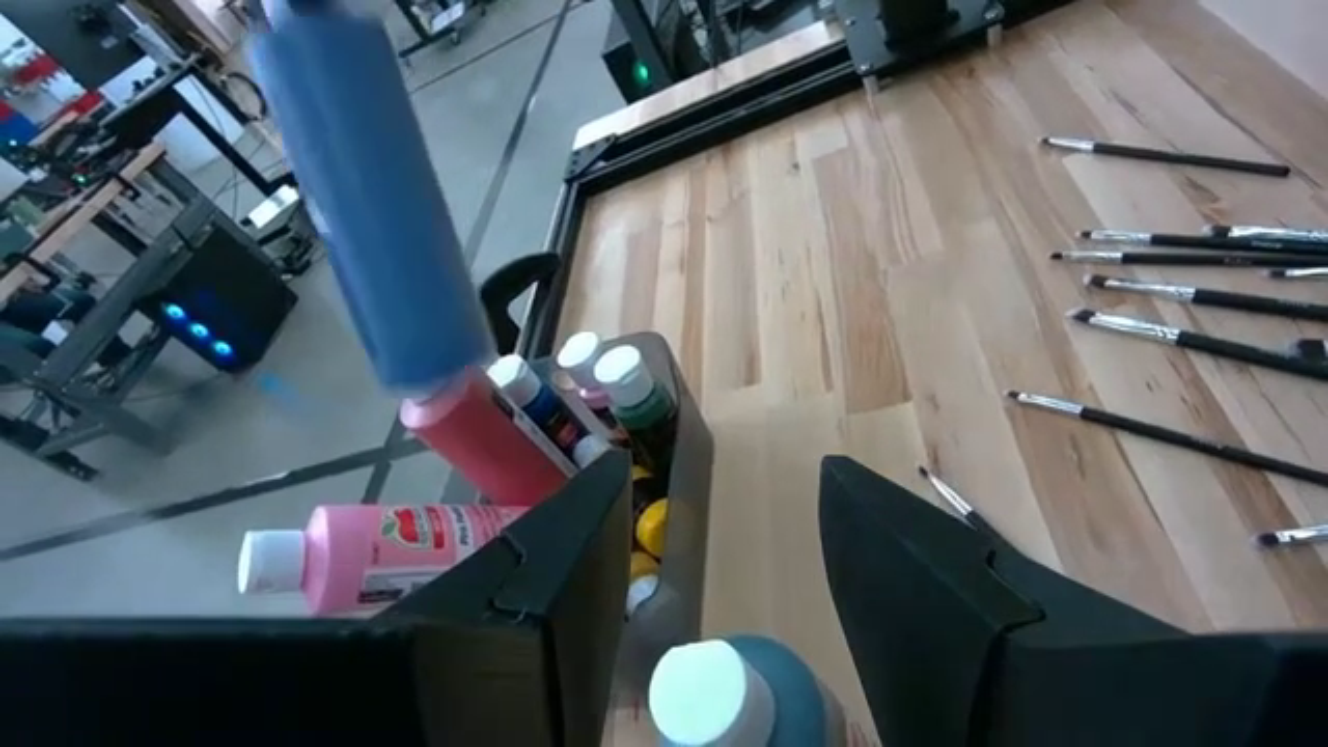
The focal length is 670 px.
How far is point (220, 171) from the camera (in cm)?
415.6
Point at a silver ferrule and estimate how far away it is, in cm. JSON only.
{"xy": [1048, 403], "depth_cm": 34.7}
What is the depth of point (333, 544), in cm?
29.6
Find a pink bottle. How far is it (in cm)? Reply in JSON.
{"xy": [370, 550], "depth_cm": 30.1}
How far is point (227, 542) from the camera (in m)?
2.215
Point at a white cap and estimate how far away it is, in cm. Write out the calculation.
Position in the image: (712, 698)
Edges: (648, 694), (770, 694)
Span in the image = 770 - 648 = 122 px
True span ~ 3.1 cm
Depth = focal length * true span / span in the image = 670 * 3.1 / 122 = 17.0 cm
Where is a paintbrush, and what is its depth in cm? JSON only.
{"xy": [1229, 453], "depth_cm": 29.3}
